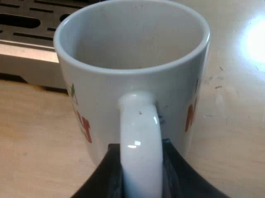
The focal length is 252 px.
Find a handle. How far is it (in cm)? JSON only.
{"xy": [138, 140], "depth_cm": 9.5}
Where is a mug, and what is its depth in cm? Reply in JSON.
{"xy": [132, 61], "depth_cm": 18.9}
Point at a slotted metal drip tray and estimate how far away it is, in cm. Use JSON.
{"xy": [24, 24], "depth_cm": 30.3}
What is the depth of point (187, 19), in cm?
15.5
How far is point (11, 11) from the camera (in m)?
0.306
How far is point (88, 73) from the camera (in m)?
0.115
